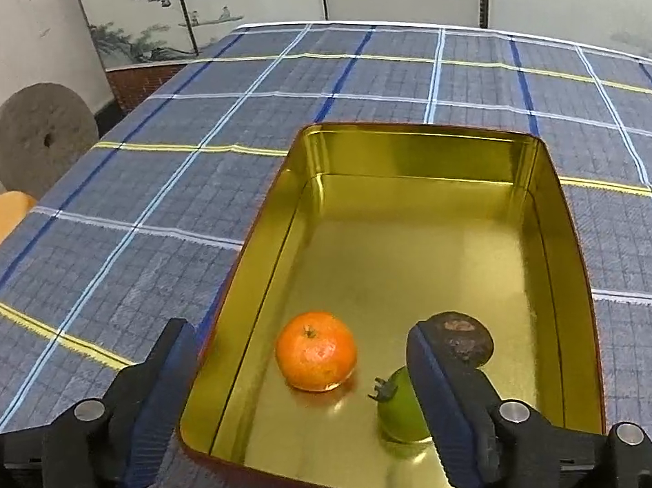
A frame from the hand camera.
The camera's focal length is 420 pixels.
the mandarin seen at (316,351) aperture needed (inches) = 1.5
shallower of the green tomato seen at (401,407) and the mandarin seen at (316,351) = green tomato
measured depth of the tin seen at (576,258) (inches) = 7.2
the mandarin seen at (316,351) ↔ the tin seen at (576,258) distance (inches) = 5.5
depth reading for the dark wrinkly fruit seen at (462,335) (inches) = 7.3
